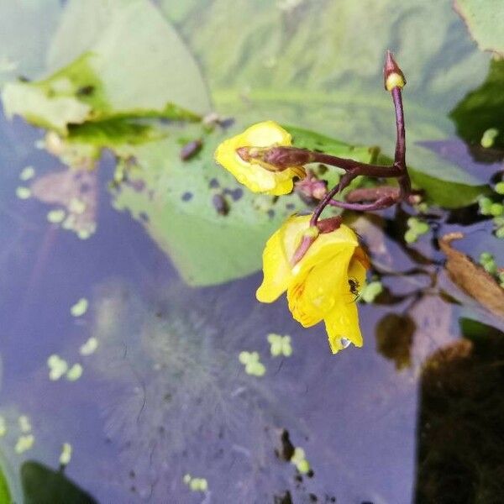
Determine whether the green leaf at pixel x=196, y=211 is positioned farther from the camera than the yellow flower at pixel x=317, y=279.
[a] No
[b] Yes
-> [b] Yes
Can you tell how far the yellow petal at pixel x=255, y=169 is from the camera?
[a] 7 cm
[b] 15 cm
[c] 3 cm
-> [b] 15 cm
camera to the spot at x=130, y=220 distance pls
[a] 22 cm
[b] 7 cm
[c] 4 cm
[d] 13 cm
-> [a] 22 cm
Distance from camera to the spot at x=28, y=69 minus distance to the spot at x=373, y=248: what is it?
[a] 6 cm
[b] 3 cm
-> [b] 3 cm
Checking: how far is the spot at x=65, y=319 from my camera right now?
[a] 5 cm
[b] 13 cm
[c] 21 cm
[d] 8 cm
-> [c] 21 cm
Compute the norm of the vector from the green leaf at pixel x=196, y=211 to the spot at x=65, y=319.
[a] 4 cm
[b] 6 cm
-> [a] 4 cm
